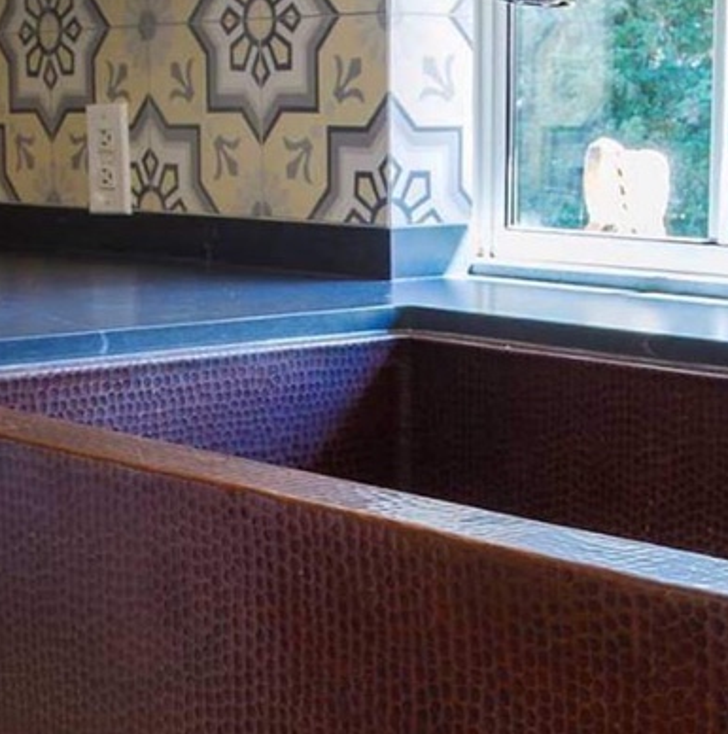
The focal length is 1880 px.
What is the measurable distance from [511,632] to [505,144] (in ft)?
3.95

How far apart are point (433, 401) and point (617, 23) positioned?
45cm

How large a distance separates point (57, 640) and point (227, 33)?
3.62 ft

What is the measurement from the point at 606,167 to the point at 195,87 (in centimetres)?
49

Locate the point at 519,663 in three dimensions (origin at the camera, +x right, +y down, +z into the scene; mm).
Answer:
(61, 116, 731)

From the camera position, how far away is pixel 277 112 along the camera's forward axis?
1.93 m

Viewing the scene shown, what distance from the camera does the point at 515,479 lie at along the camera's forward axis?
148 centimetres

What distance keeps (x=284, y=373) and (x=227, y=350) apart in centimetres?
6

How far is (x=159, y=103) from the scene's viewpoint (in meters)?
2.08

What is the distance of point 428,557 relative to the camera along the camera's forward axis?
0.77 m

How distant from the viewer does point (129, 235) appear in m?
2.13

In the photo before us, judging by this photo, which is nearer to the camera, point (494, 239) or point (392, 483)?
point (392, 483)

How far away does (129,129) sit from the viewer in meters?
2.13

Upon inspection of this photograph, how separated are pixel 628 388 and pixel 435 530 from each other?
0.64 metres

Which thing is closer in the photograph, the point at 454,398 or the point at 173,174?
the point at 454,398

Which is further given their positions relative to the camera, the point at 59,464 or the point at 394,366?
the point at 394,366

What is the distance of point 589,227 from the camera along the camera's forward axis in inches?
71.0

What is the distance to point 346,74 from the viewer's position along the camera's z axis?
184 cm

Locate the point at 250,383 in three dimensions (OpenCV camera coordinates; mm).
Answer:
(-87, 13, 1448)

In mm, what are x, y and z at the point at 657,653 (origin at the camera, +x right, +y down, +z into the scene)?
(107, 104, 677)

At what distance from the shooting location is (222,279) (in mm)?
1831

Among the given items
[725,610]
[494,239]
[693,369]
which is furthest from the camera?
[494,239]

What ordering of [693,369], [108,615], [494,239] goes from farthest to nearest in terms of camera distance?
[494,239] > [693,369] > [108,615]
